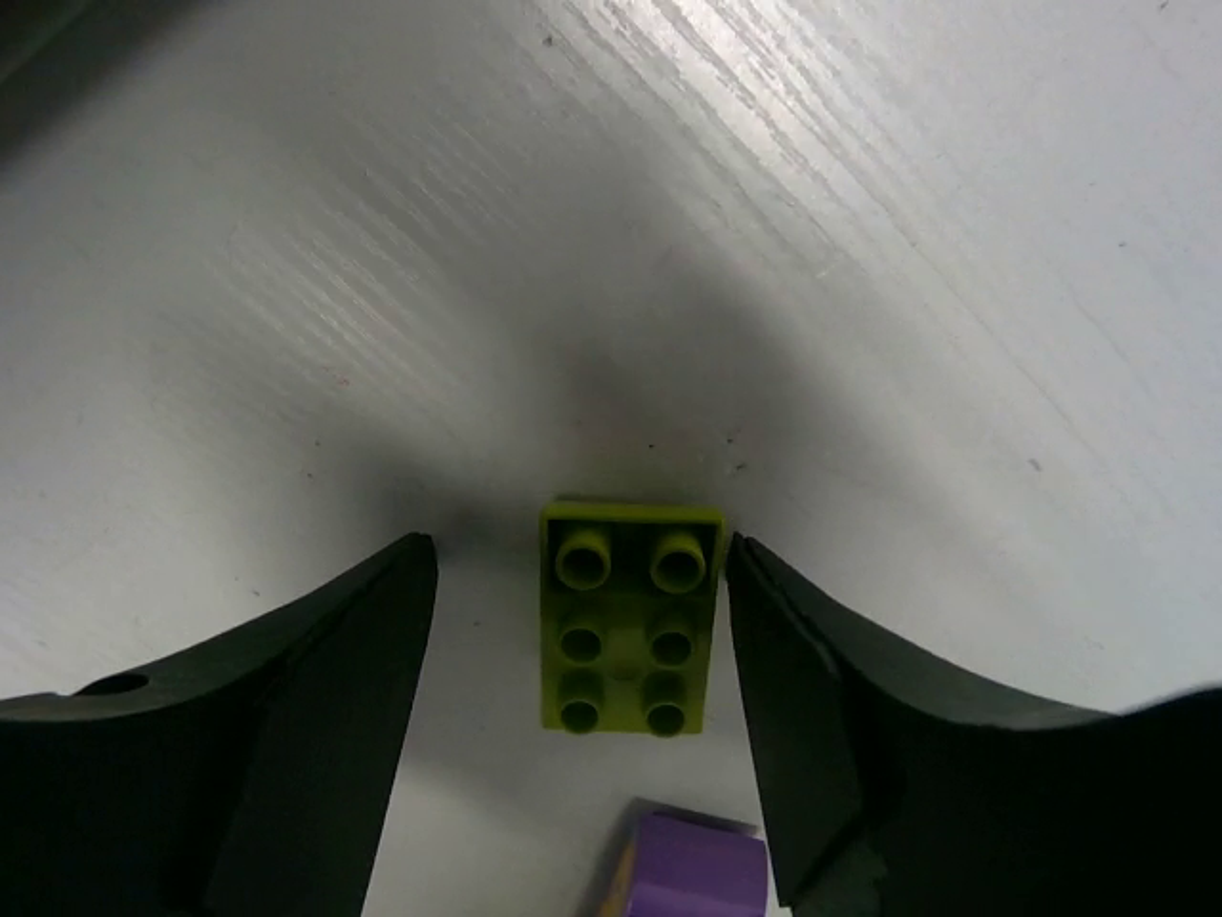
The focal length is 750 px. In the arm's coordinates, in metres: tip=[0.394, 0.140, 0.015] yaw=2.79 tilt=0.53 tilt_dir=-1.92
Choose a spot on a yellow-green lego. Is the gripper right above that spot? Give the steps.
Yellow-green lego: pixel (631, 572)
Where the gripper would land: (579, 553)
Error right in the image ≈ 0.010 m
Error up in the image ≈ 0.002 m
Image right, in the arm's axes = (cos(yaw), sin(yaw)) = (cos(2.79), sin(2.79)) = (-0.939, 0.344)
Image up, in the arm's axes = (-sin(yaw), cos(yaw)) = (-0.344, -0.939)
Move = error right * image right + error up * image up = 0.010 * (-0.939, 0.344) + 0.002 * (-0.344, -0.939) = (-0.010, 0.002) m
Goal = tip + move = (0.394, 0.140) + (-0.010, 0.002) = (0.384, 0.142) m
Length of the move = sqrt((-0.010)^2 + 0.002^2) = 0.010 m
Lined up (within 0.02 m)? 0.010 < 0.02, so yes
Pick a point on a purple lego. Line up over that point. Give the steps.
Purple lego: pixel (680, 868)
Where the gripper would land: (579, 553)
Error right in the image ≈ 0.022 m
Error up in the image ≈ -0.074 m
Image right, in the arm's axes = (cos(yaw), sin(yaw)) = (cos(2.79), sin(2.79)) = (-0.939, 0.344)
Image up, in the arm's axes = (-sin(yaw), cos(yaw)) = (-0.344, -0.939)
Move = error right * image right + error up * image up = 0.022 * (-0.939, 0.344) + (-0.074) * (-0.344, -0.939) = (0.005, 0.077) m
Goal = tip + move = (0.394, 0.140) + (0.005, 0.077) = (0.399, 0.217) m
Length of the move = sqrt(0.005^2 + 0.077^2) = 0.077 m
Lined up before the move (within 0.02 m)? 0.077 >= 0.02, so no
